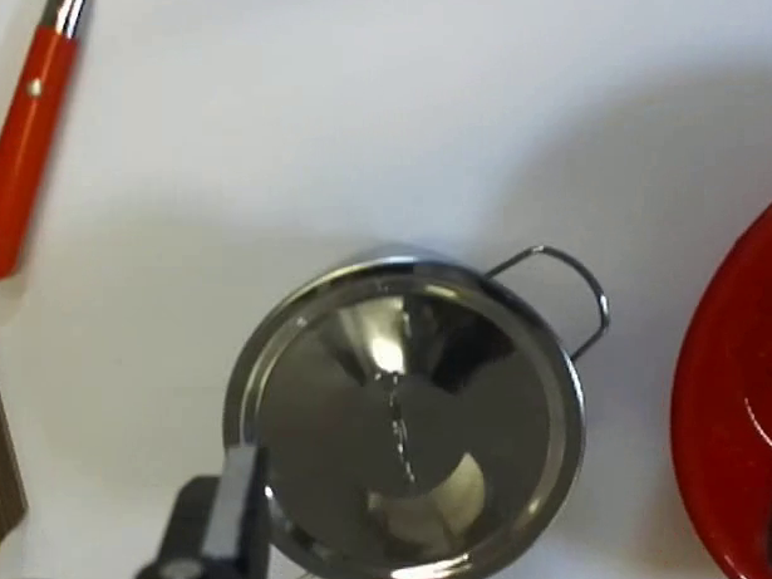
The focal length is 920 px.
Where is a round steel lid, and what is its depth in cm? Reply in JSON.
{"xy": [407, 393], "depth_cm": 25.5}
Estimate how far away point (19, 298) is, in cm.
32.7
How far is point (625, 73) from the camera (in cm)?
29.0
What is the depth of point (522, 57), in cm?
29.2
